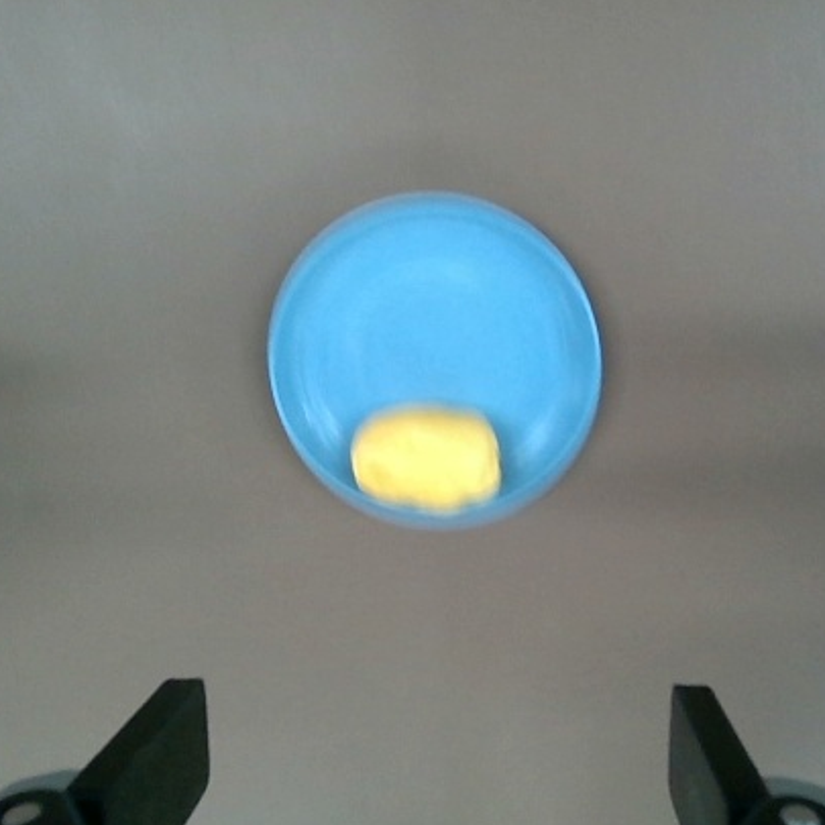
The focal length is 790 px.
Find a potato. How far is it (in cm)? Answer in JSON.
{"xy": [426, 459], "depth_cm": 45.9}
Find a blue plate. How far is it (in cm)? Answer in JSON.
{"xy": [432, 296], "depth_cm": 47.7}
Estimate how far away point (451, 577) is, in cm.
52.5
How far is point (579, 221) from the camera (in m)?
0.47
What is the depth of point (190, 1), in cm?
44.1
